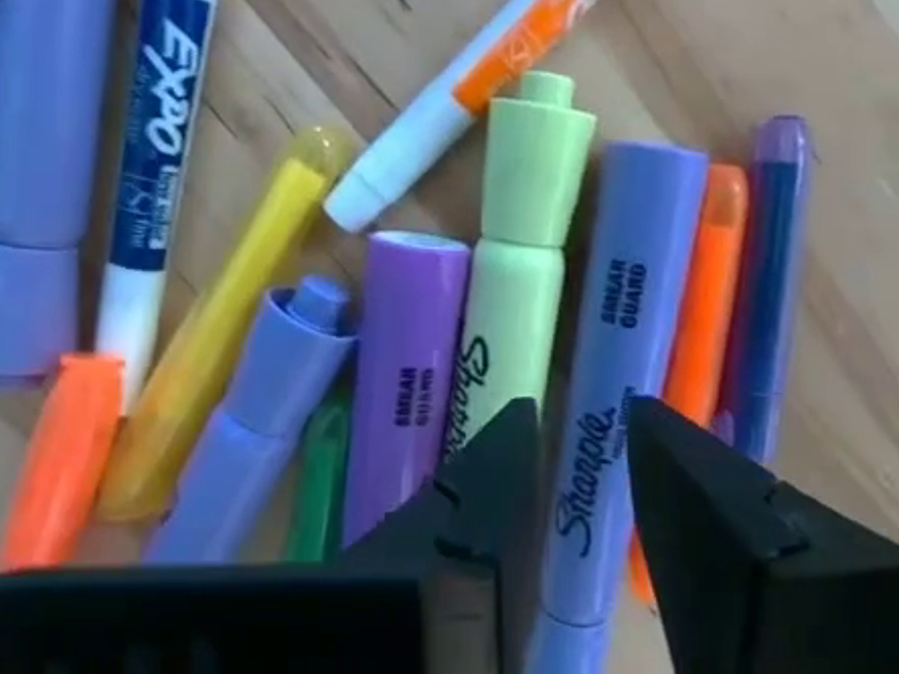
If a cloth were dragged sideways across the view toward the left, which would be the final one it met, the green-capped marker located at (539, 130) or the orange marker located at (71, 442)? the orange marker
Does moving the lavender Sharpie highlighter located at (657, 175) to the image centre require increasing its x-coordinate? no
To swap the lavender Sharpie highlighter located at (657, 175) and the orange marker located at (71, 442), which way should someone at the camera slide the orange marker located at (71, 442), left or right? right
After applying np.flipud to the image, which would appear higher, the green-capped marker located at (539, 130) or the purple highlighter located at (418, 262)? the purple highlighter
